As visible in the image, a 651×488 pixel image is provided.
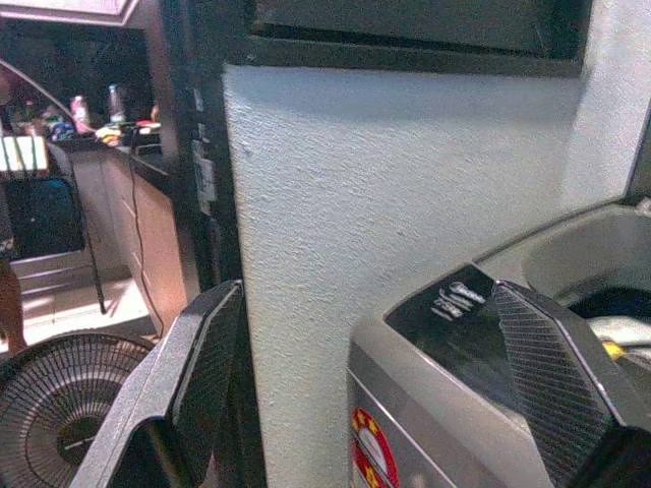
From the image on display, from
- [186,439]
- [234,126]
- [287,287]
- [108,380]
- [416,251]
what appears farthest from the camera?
[108,380]

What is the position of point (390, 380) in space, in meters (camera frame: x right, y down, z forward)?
(0.043, 0.097, 0.280)

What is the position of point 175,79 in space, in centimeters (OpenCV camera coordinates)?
(-12.5, -13.0, 33.8)

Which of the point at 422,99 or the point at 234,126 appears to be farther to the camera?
the point at 422,99

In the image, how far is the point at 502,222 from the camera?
24.62 inches

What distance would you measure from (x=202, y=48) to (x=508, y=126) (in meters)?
0.432

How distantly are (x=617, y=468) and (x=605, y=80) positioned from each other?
2.460ft

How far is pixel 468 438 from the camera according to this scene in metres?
0.226

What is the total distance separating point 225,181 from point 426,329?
0.709 feet

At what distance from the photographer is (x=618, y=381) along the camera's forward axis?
0.072 metres

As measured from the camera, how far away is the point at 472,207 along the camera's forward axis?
22.86 inches

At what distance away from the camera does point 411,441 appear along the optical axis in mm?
271

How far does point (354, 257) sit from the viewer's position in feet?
1.580

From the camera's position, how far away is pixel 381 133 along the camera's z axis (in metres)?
0.458

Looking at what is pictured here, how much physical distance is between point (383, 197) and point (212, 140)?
212mm

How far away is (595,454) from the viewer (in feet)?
0.229

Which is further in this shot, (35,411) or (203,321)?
(35,411)

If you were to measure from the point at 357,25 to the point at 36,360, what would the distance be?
661 mm

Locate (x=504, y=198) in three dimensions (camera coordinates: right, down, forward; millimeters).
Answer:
(264, -58, 615)

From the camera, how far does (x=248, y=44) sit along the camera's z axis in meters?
0.352

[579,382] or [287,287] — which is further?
[287,287]

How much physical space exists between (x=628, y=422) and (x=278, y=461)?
0.517m

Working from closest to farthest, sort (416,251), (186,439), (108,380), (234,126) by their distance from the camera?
(186,439) < (234,126) < (416,251) < (108,380)
